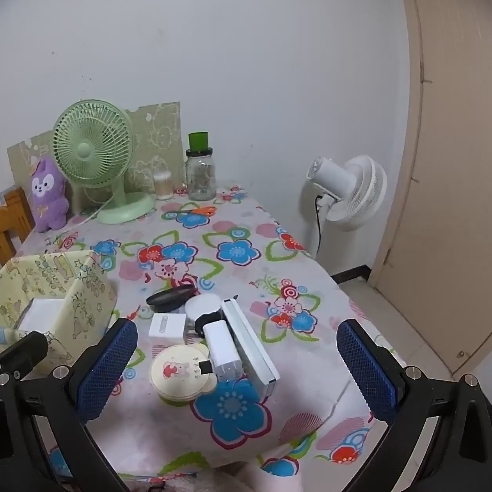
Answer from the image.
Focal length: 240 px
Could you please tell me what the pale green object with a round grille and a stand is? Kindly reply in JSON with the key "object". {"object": "fan"}
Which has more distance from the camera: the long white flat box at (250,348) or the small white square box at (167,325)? the small white square box
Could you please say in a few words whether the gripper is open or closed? The gripper is open.
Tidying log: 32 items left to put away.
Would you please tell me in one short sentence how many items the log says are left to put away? The log says 32 items are left to put away.
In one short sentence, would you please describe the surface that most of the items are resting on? Most of the items are resting on a table covered with a colourful floral tablecloth.
